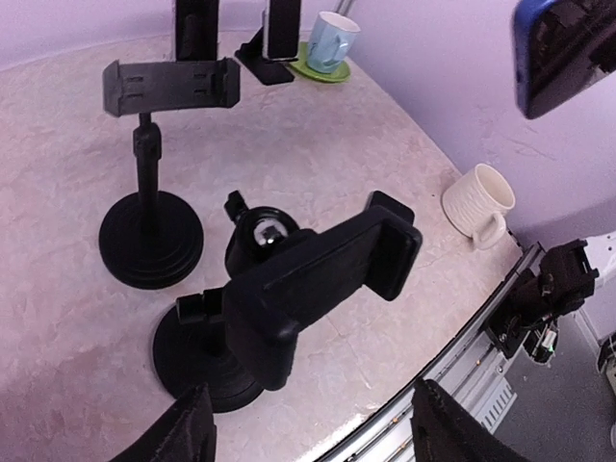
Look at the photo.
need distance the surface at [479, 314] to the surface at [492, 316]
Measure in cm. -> 2 cm.
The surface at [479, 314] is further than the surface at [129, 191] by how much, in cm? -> 9 cm.
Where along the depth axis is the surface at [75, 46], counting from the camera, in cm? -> 47 cm.
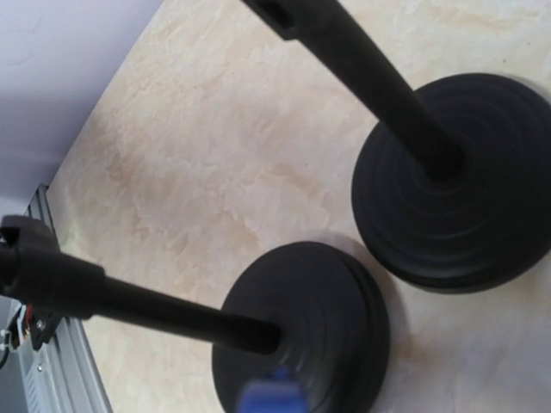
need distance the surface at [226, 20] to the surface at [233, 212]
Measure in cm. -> 24 cm.
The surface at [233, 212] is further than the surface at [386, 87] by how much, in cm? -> 17 cm.
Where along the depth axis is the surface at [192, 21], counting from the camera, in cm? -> 50 cm.
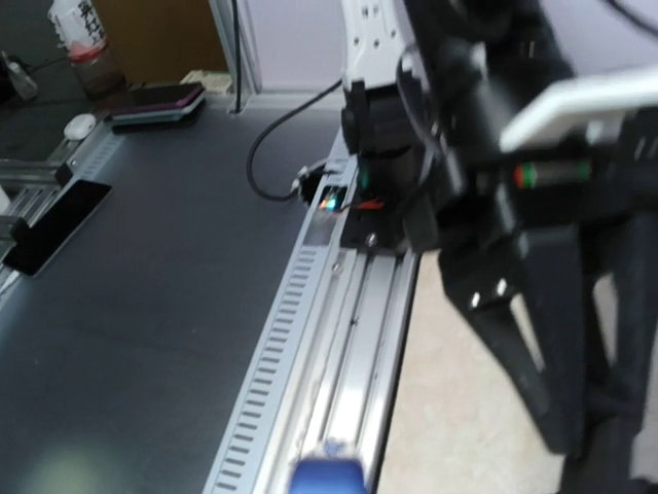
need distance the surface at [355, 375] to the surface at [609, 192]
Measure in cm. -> 32 cm.
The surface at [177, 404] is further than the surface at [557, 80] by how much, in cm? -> 28 cm.
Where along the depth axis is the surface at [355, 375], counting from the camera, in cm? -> 45 cm.
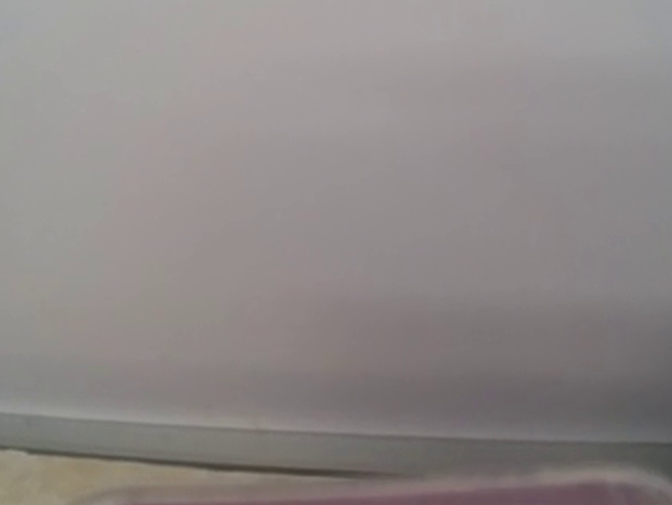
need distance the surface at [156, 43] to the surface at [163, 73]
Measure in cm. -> 1 cm.
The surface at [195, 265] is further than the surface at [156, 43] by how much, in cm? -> 5 cm.
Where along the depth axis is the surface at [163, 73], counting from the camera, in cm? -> 27 cm.
